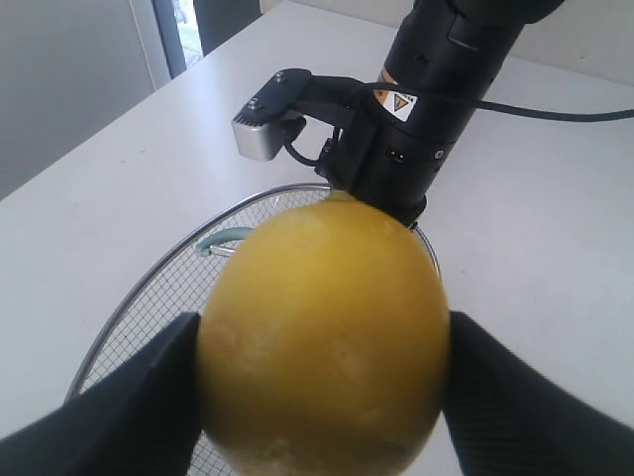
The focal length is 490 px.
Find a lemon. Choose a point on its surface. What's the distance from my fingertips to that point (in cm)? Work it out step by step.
Where the fingertips would meet: pixel (322, 346), depth: about 12.0 cm
Lemon: pixel (322, 332), depth: about 8.7 cm
Forward = object depth - fingertip depth = 8.7 - 12.0 = -3.3 cm
Right of the fingertips: about 0.0 cm
Down from the fingertips: about -1.1 cm
Distance = sqrt(forward^2 + right^2 + down^2) = sqrt((-3.3)^2 + 0.0^2 + (-1.1)^2) = 3.5 cm
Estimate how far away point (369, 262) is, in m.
0.094
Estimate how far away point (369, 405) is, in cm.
8.6
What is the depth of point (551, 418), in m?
0.073
